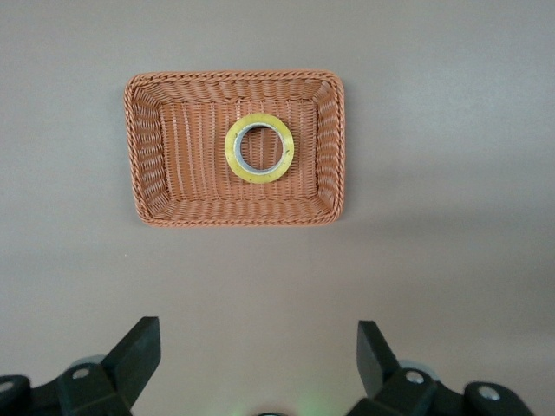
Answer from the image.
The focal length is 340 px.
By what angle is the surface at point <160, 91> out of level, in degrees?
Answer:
64
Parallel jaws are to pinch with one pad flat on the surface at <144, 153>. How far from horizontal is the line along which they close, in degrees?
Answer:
21
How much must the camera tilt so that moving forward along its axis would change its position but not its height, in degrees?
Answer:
80
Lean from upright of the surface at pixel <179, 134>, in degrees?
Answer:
89
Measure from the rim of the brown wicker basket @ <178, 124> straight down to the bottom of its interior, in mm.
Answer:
60
